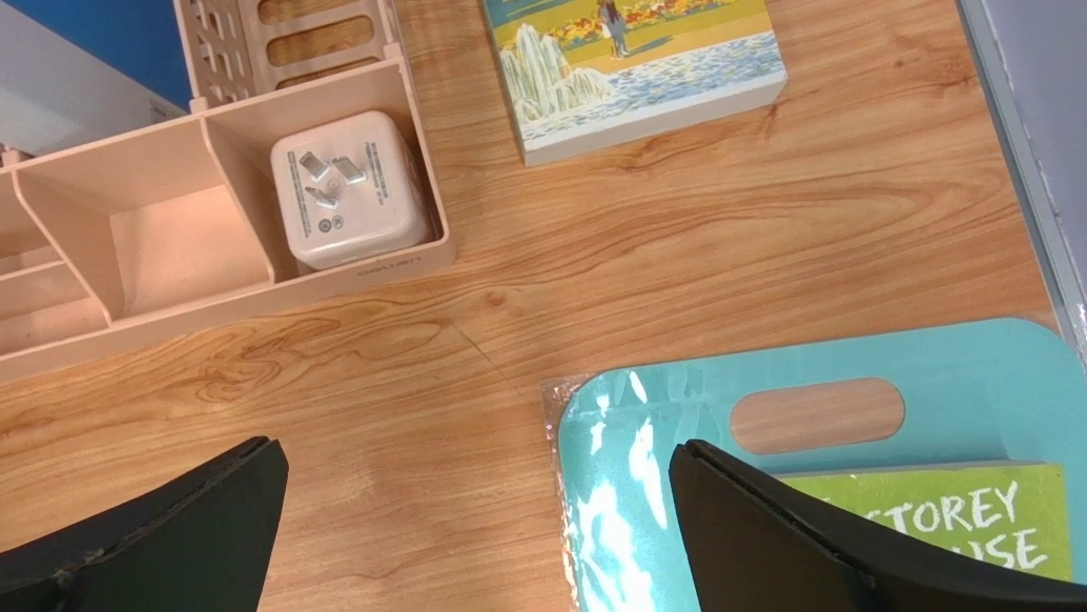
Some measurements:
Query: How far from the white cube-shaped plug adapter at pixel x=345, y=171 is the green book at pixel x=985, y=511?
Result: 31.0 centimeters
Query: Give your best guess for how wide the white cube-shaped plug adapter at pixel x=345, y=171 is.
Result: 6.0 centimeters
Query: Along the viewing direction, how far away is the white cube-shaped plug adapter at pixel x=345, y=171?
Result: 27.8 centimeters
